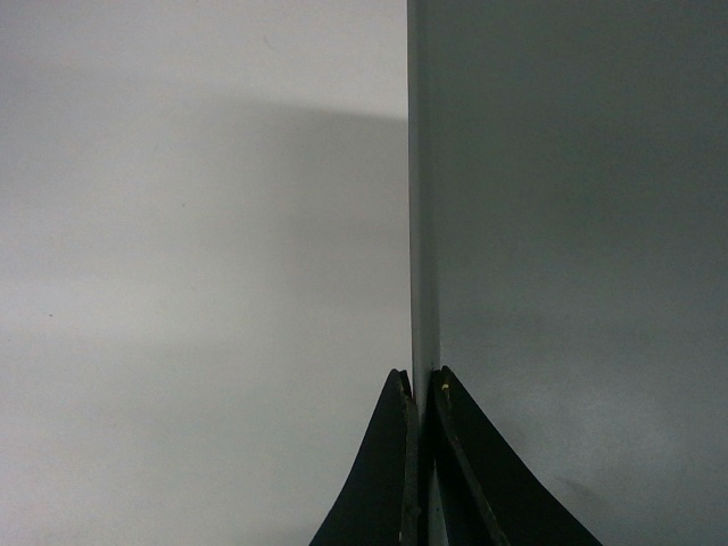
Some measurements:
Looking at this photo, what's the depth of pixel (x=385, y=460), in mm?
It's roughly 72 mm from the lens.
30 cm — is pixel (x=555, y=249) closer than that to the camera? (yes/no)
yes
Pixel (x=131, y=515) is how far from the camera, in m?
0.205 m or so.
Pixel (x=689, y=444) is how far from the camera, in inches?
Roughly 4.4 in.
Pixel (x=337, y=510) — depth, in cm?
I'd estimate 6.4 cm.
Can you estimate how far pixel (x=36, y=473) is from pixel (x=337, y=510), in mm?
Approximately 212 mm.
